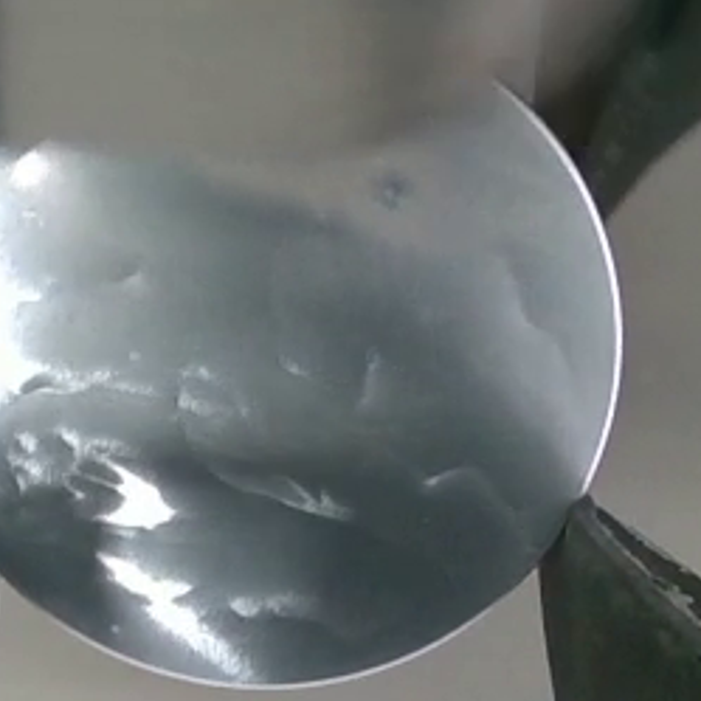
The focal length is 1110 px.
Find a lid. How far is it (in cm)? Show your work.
Position in the image: (268, 415)
Edges: (246, 165), (301, 685)
Size in pixels = √((301 − 246)² + (685 − 165)²) = 523 px
True size ≈ 6.4 cm
Distance from the camera = focal length × true size ÷ size in pixels = 1110 × 6.4 ÷ 523 = 13.6 cm
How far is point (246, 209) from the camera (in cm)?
12.3
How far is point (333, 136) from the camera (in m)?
0.122
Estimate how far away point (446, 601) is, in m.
0.135
